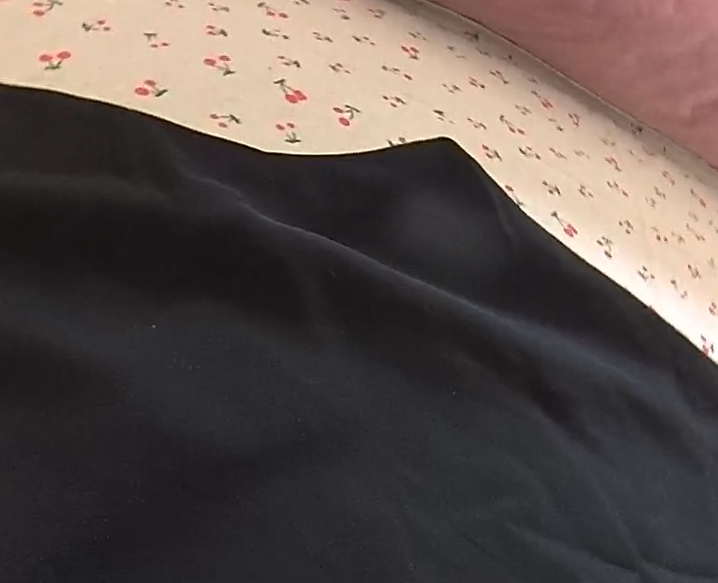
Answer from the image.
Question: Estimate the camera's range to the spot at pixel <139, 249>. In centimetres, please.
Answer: 19.2

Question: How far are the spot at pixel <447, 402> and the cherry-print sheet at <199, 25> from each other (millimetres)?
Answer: 226

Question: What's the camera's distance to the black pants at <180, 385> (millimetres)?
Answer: 174

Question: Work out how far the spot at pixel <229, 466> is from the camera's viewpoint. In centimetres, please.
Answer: 16.6

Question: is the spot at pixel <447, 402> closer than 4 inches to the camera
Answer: No

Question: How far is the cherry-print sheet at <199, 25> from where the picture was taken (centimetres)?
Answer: 32.1

